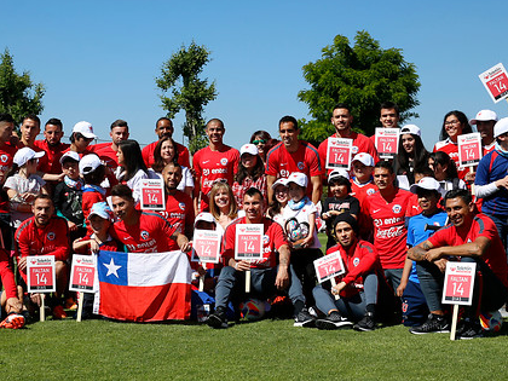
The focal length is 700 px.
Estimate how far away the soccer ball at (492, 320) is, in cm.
694.5
